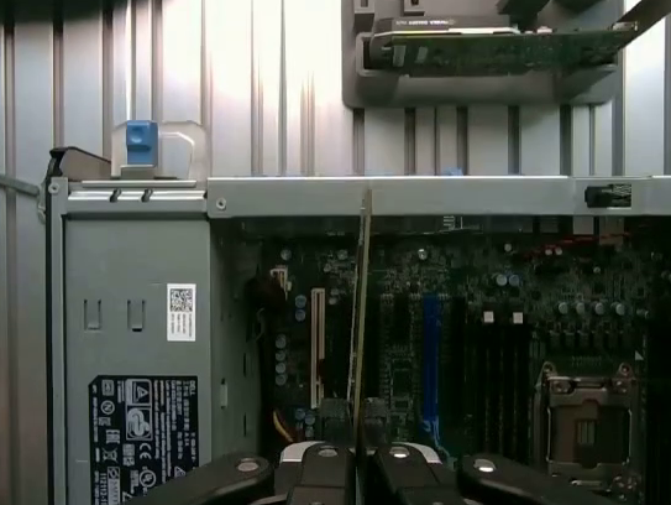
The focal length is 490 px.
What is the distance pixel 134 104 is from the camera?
14.79 inches

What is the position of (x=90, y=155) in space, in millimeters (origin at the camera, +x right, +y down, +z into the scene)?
(-122, -48, 238)

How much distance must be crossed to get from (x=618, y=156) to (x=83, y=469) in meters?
0.407

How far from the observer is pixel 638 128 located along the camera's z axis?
0.376 m

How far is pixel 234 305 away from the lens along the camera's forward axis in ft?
0.881

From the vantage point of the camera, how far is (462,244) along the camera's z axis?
1.186 feet

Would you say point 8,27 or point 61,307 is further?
point 8,27

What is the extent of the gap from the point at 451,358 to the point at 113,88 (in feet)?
1.090

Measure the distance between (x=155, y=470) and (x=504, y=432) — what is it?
0.253 m

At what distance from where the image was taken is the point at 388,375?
0.362 metres

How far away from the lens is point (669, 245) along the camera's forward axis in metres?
0.360

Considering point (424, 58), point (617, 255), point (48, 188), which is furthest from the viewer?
point (617, 255)

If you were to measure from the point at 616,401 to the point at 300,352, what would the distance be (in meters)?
0.233

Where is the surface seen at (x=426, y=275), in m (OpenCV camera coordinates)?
(0.067, 0.017, 0.362)

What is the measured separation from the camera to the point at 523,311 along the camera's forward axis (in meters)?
0.359

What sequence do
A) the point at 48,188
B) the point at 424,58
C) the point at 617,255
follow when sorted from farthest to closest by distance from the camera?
1. the point at 617,255
2. the point at 424,58
3. the point at 48,188

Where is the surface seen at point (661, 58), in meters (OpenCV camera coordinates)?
(0.250, -0.148, 0.375)

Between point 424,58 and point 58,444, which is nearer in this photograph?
point 58,444

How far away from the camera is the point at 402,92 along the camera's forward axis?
373 mm

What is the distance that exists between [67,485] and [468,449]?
0.878 feet

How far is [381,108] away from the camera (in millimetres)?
376

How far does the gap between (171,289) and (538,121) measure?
304 millimetres

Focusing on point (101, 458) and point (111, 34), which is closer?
point (101, 458)
